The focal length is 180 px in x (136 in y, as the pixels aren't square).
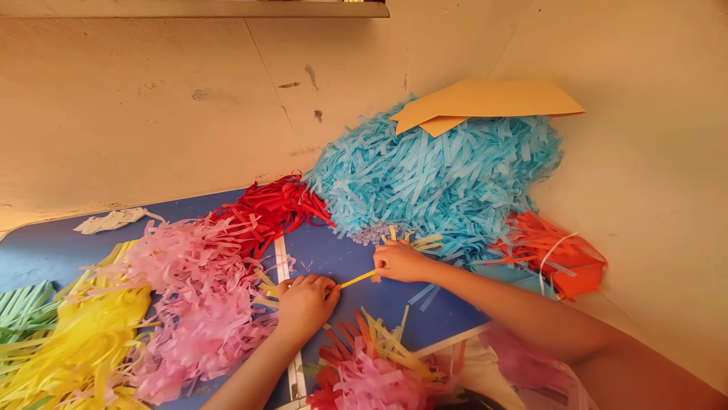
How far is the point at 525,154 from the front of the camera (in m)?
0.313

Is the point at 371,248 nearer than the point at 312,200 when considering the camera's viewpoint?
Yes

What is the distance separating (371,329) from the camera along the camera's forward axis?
299 mm

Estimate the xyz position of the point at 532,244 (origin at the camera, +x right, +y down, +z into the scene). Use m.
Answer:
(0.344, 0.111, 0.376)

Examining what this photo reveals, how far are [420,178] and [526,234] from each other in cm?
30.7

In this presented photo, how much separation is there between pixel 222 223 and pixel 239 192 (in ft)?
0.681

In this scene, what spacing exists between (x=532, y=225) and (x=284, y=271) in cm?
57.6

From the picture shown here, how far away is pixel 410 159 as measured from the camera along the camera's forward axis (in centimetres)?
31.8

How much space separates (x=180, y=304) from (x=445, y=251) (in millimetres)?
523

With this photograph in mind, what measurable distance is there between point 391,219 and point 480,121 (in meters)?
0.296

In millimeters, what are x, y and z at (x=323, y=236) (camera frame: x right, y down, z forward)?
(-108, 100, 428)

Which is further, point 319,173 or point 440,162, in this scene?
point 319,173

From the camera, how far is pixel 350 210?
1.381ft

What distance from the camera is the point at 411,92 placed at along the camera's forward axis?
423 millimetres

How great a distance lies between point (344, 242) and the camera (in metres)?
0.419

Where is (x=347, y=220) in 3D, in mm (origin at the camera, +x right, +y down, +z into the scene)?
(-51, 51, 440)

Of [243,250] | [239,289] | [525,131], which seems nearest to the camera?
[525,131]

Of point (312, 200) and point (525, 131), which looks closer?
point (525, 131)

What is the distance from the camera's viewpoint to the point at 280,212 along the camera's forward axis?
447 mm

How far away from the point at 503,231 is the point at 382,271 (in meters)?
0.273

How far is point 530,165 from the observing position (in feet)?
1.193

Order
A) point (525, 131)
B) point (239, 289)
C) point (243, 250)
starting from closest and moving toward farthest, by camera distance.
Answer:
point (525, 131)
point (239, 289)
point (243, 250)

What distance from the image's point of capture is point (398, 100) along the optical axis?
43.2cm
